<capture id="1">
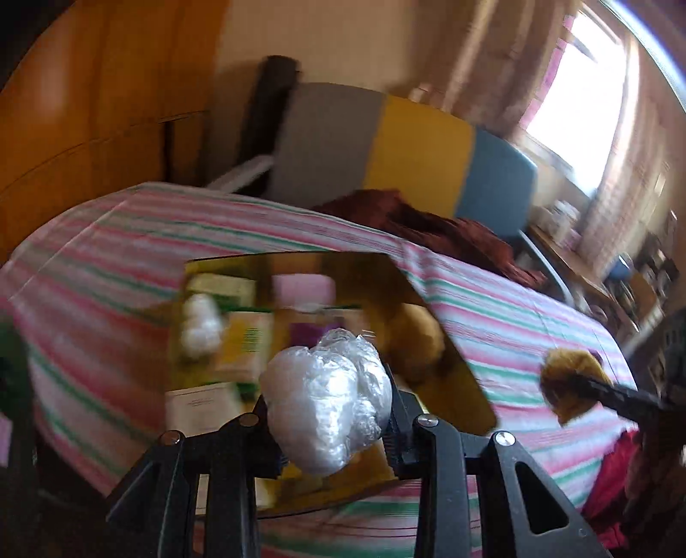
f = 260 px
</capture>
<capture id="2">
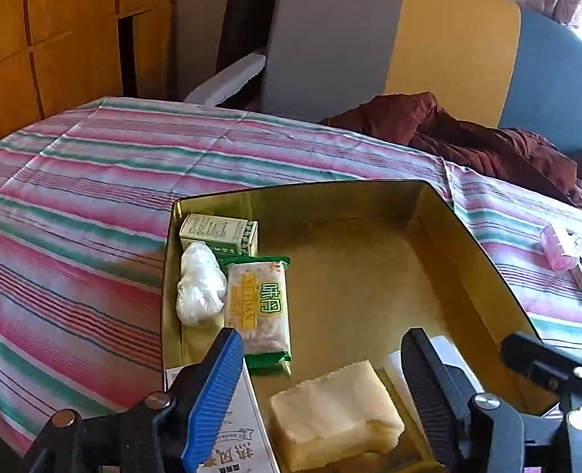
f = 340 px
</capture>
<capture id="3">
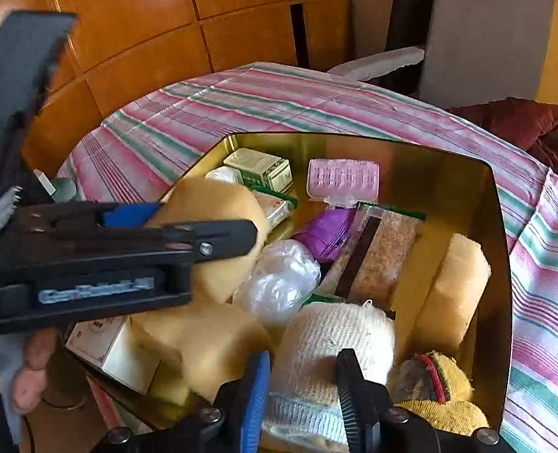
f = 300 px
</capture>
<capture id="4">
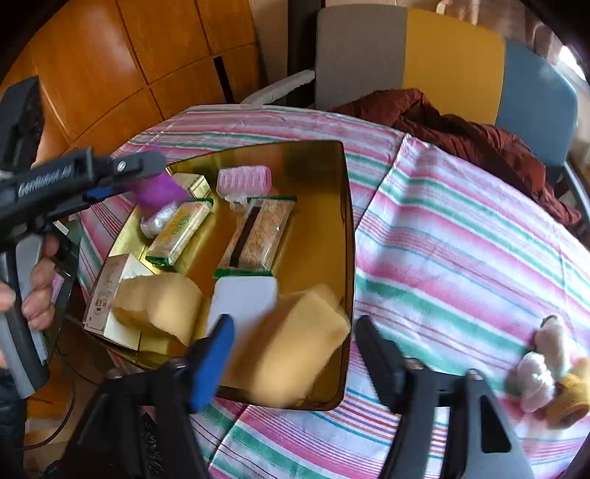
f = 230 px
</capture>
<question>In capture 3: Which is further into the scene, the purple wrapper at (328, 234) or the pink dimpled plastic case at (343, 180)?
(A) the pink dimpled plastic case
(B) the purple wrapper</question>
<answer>(A)</answer>
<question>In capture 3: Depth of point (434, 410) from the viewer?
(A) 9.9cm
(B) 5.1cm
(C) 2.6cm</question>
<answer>(A)</answer>
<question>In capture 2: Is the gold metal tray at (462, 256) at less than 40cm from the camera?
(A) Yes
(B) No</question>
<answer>(A)</answer>
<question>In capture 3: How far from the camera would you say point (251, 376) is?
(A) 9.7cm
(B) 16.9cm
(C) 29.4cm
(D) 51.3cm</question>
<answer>(A)</answer>
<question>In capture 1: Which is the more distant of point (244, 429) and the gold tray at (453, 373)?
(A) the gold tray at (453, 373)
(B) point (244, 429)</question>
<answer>(A)</answer>
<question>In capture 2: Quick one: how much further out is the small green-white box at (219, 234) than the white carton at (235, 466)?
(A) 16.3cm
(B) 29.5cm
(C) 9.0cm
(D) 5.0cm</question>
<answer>(A)</answer>
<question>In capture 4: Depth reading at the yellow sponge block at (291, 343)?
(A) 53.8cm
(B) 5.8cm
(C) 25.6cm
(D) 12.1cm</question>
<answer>(D)</answer>
